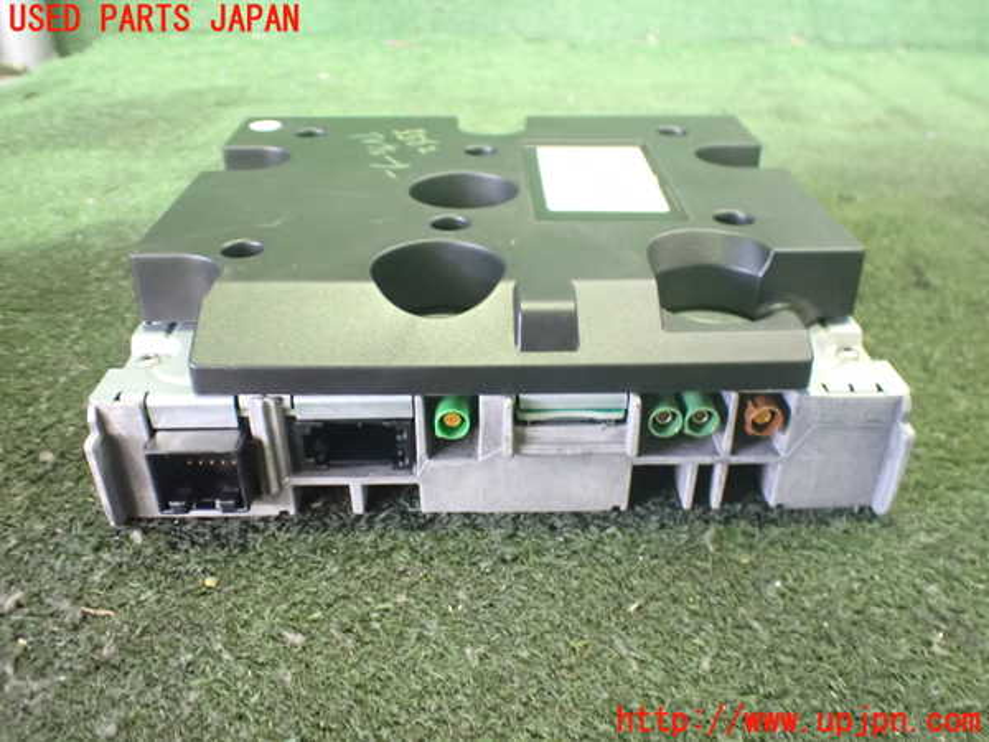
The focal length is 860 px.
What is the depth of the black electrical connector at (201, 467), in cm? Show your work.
Edge pixels: (149, 472), (255, 472)
Physical size ~ 2.5 cm
Apparent size = 255 - 149 = 106 px
Distance from the camera = focal length * physical size / apparent size = 860 * 2.5 / 106 = 20.3 cm
